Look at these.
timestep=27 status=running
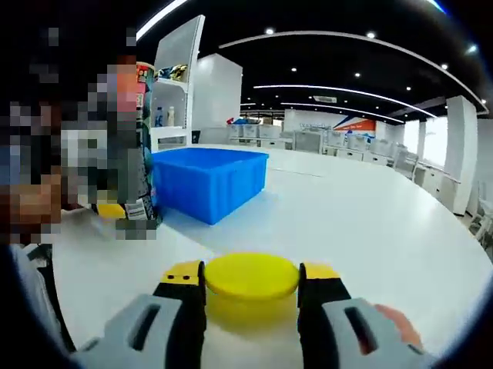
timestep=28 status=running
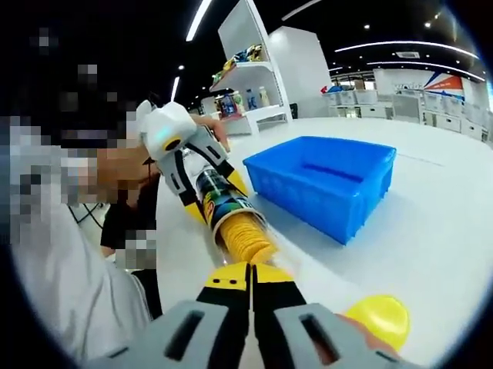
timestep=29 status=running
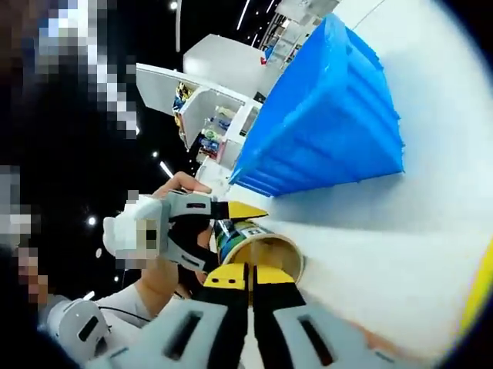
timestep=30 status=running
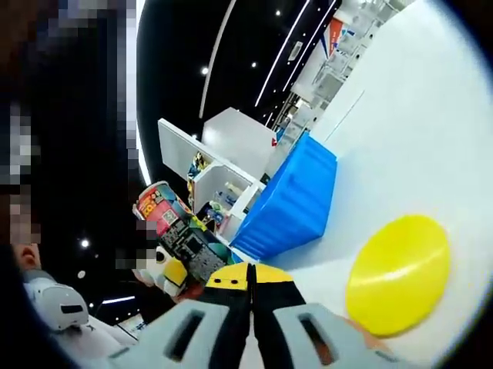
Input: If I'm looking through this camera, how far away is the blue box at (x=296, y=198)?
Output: around 17 cm
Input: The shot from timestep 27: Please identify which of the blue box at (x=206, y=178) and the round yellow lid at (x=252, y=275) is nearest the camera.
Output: the round yellow lid
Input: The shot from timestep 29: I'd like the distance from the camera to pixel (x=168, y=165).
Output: around 478 cm
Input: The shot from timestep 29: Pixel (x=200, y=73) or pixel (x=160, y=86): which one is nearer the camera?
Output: pixel (x=160, y=86)
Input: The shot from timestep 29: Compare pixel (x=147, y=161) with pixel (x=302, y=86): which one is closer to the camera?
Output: pixel (x=302, y=86)
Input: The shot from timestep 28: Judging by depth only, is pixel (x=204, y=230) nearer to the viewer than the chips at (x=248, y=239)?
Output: no
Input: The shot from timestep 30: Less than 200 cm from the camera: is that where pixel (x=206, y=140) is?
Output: no
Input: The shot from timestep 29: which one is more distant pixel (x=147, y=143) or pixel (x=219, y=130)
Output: pixel (x=147, y=143)
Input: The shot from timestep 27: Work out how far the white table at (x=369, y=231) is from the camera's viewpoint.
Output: around 19 cm
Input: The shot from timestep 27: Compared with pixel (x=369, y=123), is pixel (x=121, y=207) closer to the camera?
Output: yes
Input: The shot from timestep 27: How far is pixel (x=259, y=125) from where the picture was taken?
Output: around 256 cm
